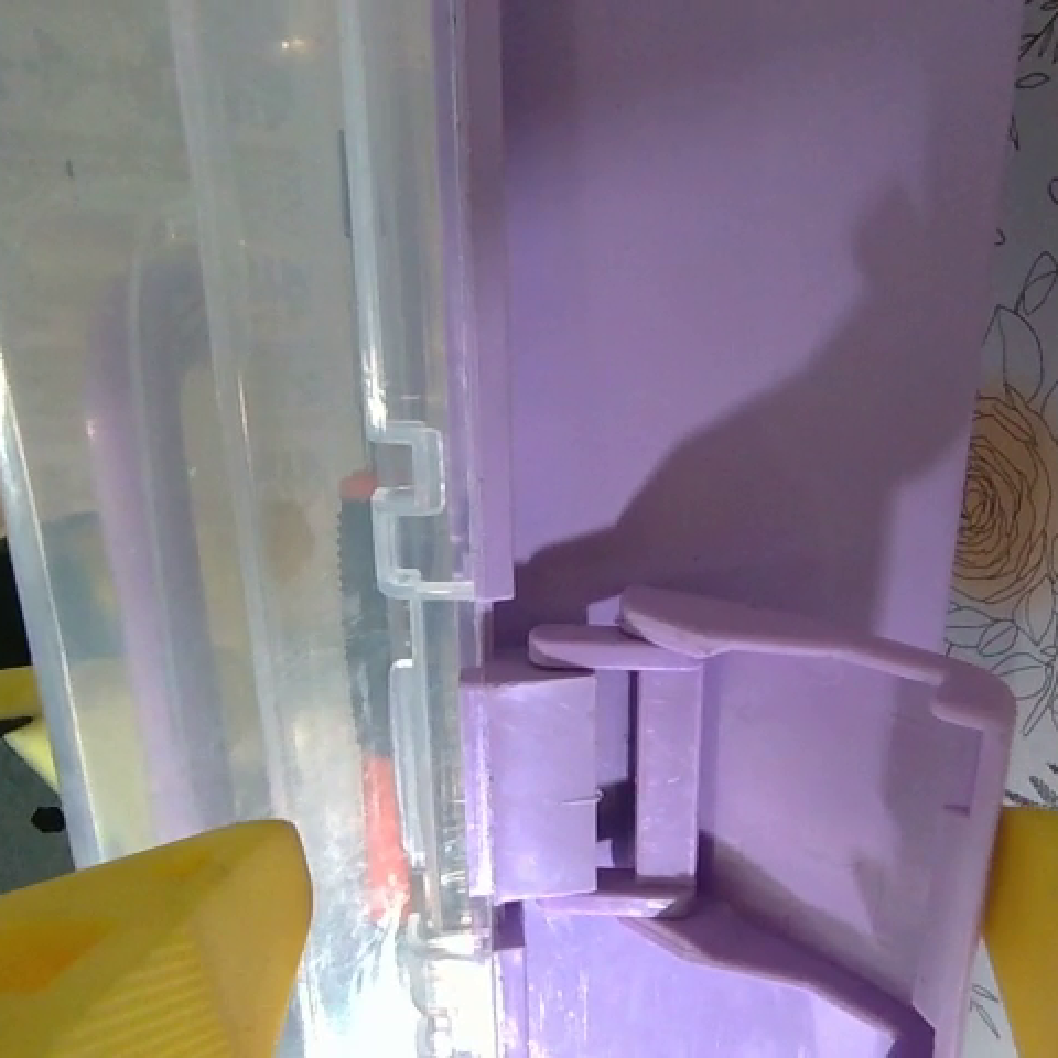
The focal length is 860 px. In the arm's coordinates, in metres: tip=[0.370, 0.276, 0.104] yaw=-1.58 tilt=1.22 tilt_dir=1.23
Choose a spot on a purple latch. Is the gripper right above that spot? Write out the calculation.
Purple latch: pixel (779, 893)
Going straight down, the gripper lands at: (811, 819)
Error right in the picture ~ -0.004 m
Error up in the picture ~ -0.012 m
Picture right, in the arm's axes = (cos(yaw), sin(yaw)) = (cos(-1.58), sin(-1.58)) = (-0.009, -1.000)
Picture up, in the arm's axes = (-sin(yaw), cos(yaw)) = (1.000, -0.009)
Move = error right * picture right + error up * picture up = -0.004 * (-0.009, -1.000) + (-0.012) * (1.000, -0.009) = (-0.012, 0.004) m
Goal = tip + move = (0.370, 0.276) + (-0.012, 0.004) = (0.358, 0.280) m
Length of the move = sqrt((-0.012)**2 + 0.004**2) = 0.013 m
Lined up (within 0.02 m)? 0.013 < 0.02, so yes
